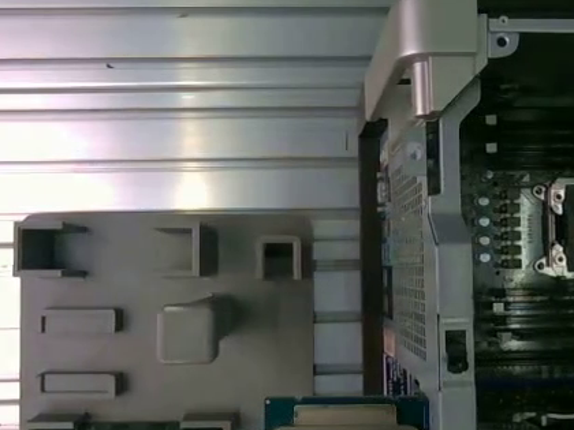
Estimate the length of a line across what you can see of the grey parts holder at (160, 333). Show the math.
True span ≈ 21.7 cm
Opposite edges: (21, 353), (312, 349)
Span in the image = √((312 − 21)² + (353 − 349)²) = 291 px
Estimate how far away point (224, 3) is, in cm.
41.8
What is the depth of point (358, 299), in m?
0.416
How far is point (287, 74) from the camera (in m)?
0.419
